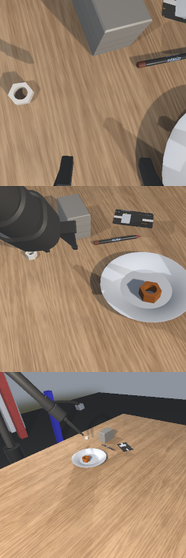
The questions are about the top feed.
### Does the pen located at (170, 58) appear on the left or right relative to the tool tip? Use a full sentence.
In this image, the pen located at (170, 58) sits on the gripper's right.

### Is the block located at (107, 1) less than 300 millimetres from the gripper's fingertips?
yes

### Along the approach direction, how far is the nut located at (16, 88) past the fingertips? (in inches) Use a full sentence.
For the fingertips to be even with the nut located at (16, 88), the arm must advance 2.7 inches.

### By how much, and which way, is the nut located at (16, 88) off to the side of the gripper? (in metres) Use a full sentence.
Lining my fingers up with the nut located at (16, 88) takes a sideways move of 0.080 metres to the left.

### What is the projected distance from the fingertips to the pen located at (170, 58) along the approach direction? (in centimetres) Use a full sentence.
The gripper's remaining advance to be level with the pen located at (170, 58) is 11.5 centimetres.

